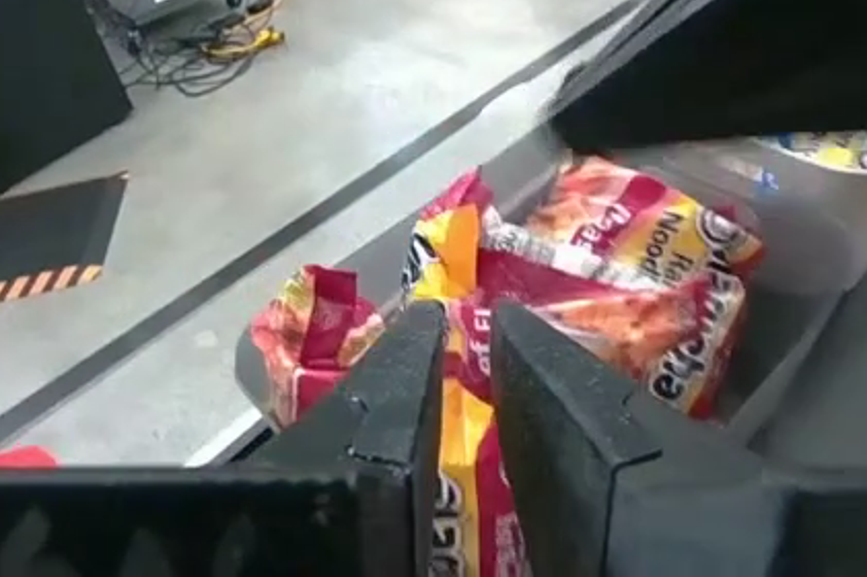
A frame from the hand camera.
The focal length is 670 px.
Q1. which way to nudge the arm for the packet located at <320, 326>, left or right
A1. left

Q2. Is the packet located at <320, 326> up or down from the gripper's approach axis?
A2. down

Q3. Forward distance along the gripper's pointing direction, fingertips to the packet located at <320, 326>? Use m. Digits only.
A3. 0.066

